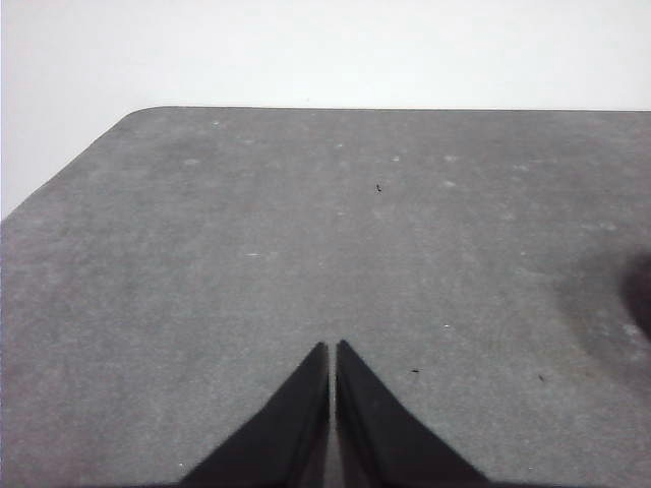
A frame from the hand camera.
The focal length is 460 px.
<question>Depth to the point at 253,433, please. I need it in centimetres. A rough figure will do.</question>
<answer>8 cm</answer>
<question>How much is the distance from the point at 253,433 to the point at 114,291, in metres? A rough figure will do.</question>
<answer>0.29 m</answer>
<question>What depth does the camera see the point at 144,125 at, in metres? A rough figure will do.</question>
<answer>0.63 m</answer>
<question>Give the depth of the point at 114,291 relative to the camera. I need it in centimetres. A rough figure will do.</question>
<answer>33 cm</answer>
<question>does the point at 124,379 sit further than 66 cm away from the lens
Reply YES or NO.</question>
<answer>NO</answer>
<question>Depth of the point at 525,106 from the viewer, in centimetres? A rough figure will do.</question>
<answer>72 cm</answer>
